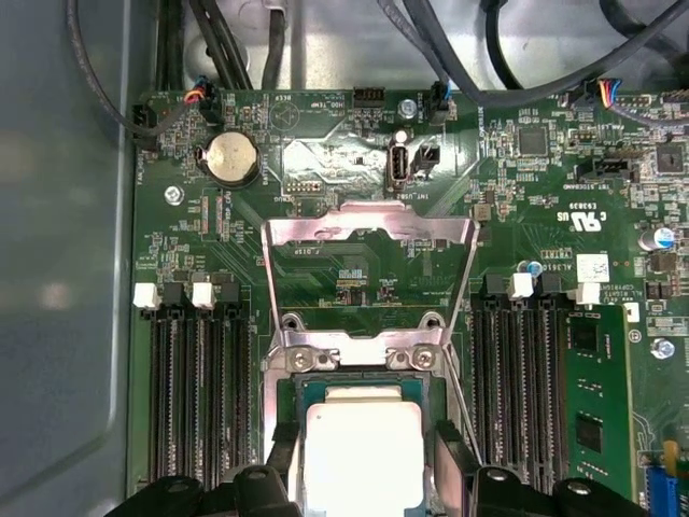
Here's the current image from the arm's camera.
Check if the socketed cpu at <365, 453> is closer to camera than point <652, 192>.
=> Yes.
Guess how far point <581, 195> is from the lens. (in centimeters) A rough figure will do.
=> Maybe 17 cm.
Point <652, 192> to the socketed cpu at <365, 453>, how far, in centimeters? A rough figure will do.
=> Just about 16 cm.
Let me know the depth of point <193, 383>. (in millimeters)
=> Point <193, 383> sits about 162 mm away.
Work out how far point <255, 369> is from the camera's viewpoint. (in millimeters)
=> That's 164 mm.
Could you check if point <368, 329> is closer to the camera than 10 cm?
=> No.
